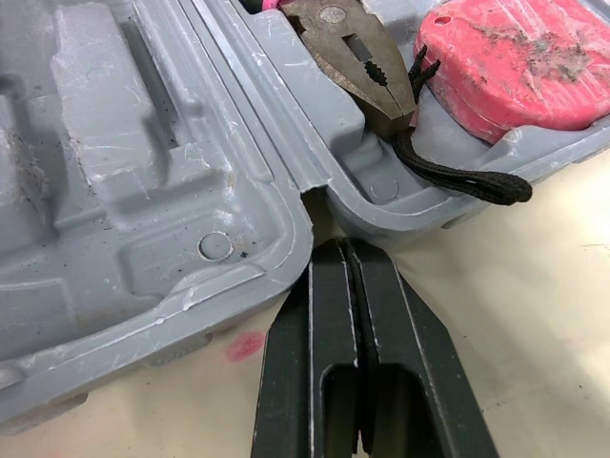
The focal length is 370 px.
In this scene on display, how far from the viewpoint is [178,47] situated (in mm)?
106

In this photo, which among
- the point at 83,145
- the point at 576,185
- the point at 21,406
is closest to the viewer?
the point at 21,406

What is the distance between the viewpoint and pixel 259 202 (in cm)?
8.6

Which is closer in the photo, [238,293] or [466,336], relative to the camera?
[238,293]

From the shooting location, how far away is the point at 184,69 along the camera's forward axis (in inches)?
4.06

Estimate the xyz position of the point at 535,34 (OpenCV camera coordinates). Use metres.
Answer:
(0.063, -0.053, 0.102)

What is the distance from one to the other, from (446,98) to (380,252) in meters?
0.06

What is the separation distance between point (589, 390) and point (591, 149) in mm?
63

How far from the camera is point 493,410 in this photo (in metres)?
0.09

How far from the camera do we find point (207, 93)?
0.319 feet

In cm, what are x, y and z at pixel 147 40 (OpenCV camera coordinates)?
(-4.8, -5.7, 11.4)

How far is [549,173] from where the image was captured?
91 millimetres

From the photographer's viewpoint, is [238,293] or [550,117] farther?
[550,117]

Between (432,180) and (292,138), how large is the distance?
1.37 inches

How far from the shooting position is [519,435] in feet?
0.30

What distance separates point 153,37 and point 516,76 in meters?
0.10

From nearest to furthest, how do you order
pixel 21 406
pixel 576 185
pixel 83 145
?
pixel 21 406, pixel 83 145, pixel 576 185

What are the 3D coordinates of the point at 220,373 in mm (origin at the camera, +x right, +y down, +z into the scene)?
(-20, 34, 90)

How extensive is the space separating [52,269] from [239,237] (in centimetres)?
4.3

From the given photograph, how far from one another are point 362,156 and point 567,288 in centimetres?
7.4

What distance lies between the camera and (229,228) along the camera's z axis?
0.318ft

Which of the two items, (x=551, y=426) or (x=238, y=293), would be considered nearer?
(x=238, y=293)

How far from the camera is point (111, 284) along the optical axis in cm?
8.6
